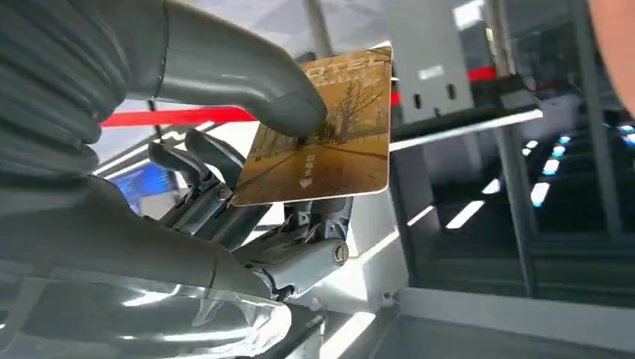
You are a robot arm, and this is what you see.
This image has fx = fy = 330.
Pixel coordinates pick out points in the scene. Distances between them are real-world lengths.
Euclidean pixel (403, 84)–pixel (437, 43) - 15.1 centimeters
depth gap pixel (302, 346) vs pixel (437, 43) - 72.4 centimeters
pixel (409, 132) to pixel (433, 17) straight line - 34.2 centimeters
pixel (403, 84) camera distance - 102.7 centimeters
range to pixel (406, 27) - 99.6 centimeters
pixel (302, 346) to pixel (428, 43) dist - 152.5 centimeters
